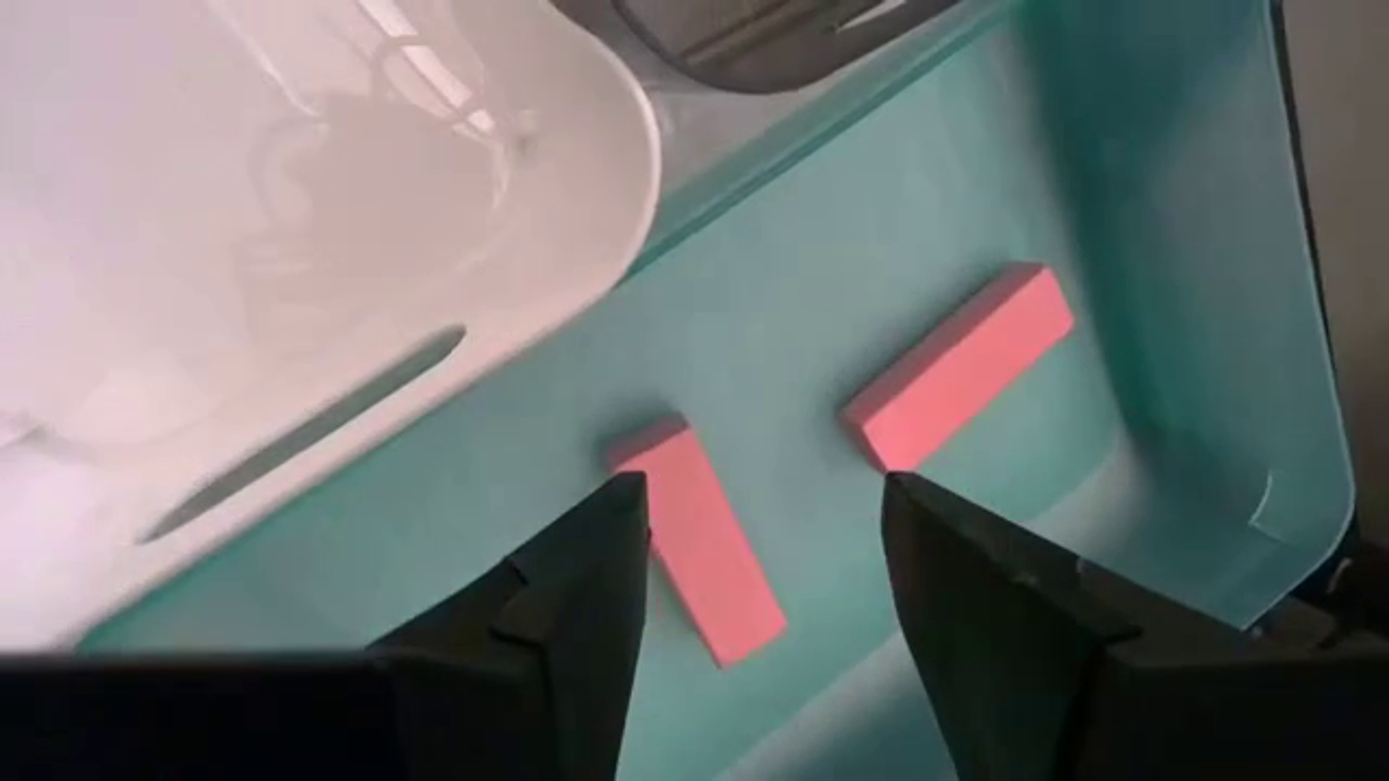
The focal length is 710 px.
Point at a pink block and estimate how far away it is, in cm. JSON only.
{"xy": [1001, 333], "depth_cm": 20.6}
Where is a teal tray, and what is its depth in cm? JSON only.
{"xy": [1077, 148], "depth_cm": 20.2}
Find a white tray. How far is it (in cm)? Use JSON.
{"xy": [330, 185], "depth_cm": 15.5}
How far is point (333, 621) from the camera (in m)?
0.182
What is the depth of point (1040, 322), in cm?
21.0
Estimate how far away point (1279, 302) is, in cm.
17.4
